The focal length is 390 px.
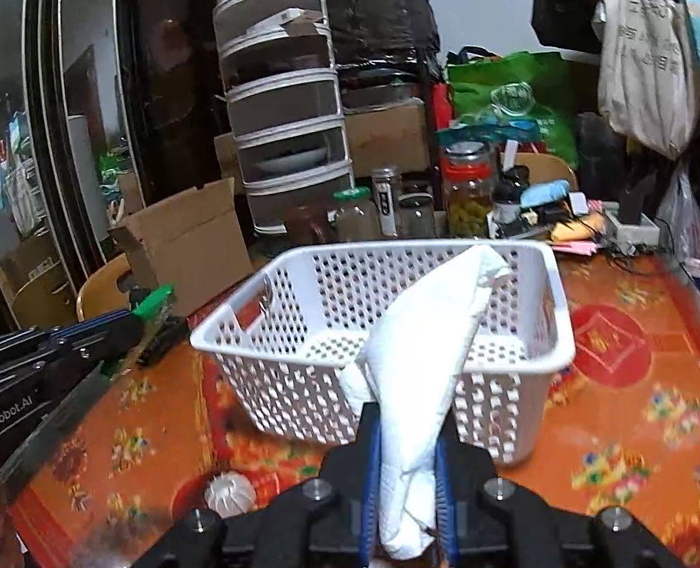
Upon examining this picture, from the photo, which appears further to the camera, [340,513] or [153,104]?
[153,104]

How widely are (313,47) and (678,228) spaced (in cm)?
88.8

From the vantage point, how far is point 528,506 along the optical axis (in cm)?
6.1

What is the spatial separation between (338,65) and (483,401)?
3.801 ft

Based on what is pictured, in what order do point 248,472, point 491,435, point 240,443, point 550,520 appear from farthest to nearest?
point 240,443 > point 248,472 > point 491,435 > point 550,520

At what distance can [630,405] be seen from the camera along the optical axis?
288 mm

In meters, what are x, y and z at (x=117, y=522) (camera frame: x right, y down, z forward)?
(-0.249, 0.230, 0.283)

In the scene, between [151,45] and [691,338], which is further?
[151,45]

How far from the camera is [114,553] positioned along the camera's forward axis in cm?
24.8

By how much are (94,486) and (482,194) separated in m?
0.75

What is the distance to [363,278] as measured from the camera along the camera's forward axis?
45.9cm

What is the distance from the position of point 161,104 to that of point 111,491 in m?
1.15

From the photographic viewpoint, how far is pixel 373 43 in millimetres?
1007

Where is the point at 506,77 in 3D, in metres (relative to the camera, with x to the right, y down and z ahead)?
(0.443, -0.633, 0.962)

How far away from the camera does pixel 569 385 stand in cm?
33.6

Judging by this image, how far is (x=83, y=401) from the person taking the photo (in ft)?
1.60

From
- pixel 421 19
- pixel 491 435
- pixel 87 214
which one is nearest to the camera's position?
pixel 491 435

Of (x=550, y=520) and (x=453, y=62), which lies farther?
(x=453, y=62)

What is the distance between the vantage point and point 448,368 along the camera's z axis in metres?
0.12

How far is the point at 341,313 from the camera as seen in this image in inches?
19.24

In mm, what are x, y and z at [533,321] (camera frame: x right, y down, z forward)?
(195, 38, 376)

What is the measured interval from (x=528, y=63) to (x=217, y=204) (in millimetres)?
935

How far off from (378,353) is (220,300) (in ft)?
2.03
